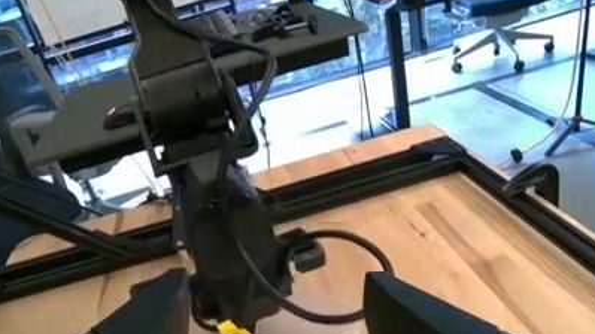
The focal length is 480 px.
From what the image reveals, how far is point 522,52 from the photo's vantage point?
12.047 feet

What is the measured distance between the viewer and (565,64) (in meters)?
3.329

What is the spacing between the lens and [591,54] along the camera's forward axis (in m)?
3.400

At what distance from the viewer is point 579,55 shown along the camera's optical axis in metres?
2.553

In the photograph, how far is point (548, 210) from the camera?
592 millimetres

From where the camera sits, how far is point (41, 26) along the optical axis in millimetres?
2748

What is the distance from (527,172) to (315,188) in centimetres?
28.2

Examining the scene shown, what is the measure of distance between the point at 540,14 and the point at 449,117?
1.429m

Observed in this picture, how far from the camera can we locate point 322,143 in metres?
2.904

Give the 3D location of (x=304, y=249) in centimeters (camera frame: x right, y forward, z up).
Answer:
(0.6, 44.4, -7.6)

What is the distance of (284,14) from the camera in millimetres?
1219

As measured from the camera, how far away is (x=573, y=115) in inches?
100.87

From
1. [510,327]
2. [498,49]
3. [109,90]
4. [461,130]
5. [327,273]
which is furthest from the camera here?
[498,49]

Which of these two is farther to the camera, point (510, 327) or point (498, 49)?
point (498, 49)

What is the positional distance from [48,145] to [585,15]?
2492 millimetres

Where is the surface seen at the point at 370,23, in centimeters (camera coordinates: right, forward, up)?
(42.6, 304.3, 85.9)

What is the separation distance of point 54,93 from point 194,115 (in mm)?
1795

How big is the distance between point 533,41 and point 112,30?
2924mm

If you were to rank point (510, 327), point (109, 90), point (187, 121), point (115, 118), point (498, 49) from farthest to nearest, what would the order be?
1. point (498, 49)
2. point (109, 90)
3. point (115, 118)
4. point (510, 327)
5. point (187, 121)

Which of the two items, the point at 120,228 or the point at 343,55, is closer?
the point at 120,228

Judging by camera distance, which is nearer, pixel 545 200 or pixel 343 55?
pixel 545 200

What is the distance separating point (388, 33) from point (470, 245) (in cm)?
223.6

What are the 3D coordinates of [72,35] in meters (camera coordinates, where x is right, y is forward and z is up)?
(-1.353, 2.822, 0.794)
